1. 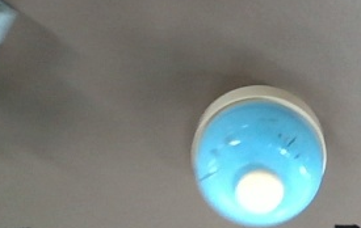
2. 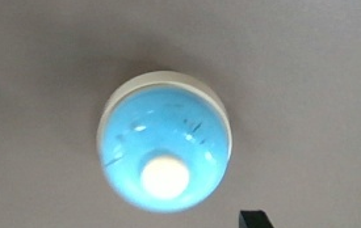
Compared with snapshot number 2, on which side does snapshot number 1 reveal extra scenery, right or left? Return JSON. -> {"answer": "left"}
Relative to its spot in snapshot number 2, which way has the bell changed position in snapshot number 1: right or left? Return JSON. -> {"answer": "right"}
